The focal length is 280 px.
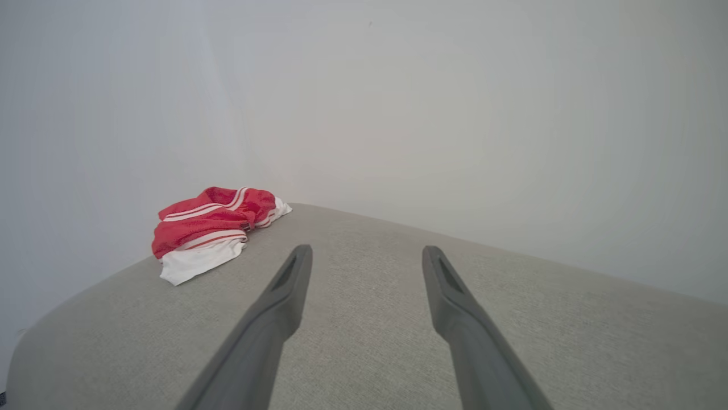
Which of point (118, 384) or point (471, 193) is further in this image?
point (471, 193)

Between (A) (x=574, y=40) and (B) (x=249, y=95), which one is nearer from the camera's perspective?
(A) (x=574, y=40)

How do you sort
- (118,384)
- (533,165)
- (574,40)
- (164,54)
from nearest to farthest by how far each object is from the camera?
(118,384)
(574,40)
(533,165)
(164,54)

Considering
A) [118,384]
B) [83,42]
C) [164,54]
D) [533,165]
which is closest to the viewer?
[118,384]

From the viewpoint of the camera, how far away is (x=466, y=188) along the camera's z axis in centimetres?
52.5

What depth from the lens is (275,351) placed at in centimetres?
7.4

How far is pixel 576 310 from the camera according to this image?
0.28 meters

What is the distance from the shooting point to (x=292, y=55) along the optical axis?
62.2 centimetres

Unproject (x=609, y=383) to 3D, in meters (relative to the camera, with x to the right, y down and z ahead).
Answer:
(0.192, 0.139, 0.209)

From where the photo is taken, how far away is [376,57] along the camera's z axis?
519 millimetres

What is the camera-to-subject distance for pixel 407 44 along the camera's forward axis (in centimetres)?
48.1

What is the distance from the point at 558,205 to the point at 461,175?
0.16 metres

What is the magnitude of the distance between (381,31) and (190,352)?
0.55 meters

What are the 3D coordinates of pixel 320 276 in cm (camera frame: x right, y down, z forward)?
(-5.5, 9.2, 36.1)

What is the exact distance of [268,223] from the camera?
50.6 centimetres

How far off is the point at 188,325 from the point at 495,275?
363mm

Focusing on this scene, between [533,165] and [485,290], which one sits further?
[533,165]

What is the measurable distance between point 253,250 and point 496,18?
0.50 metres

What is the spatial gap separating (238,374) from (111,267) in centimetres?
99.3

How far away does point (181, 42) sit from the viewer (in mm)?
786

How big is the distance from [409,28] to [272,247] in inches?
16.84

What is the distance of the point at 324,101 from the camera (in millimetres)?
620

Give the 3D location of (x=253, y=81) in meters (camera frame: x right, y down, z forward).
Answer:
(-0.286, -0.322, 0.724)
